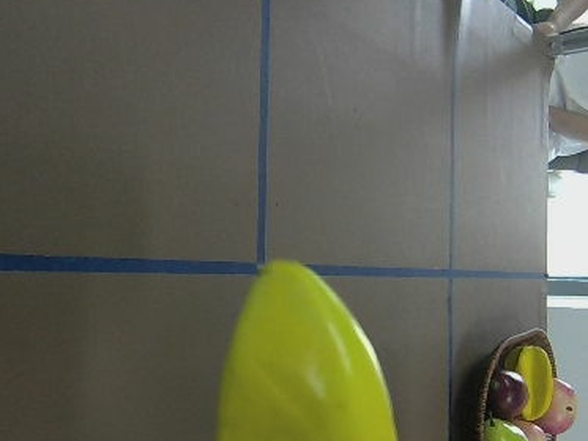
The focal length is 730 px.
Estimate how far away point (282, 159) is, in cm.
64.9
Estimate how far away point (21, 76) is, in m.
0.441
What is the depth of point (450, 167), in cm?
92.5
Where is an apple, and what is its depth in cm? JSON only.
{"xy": [506, 389], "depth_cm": 94.5}
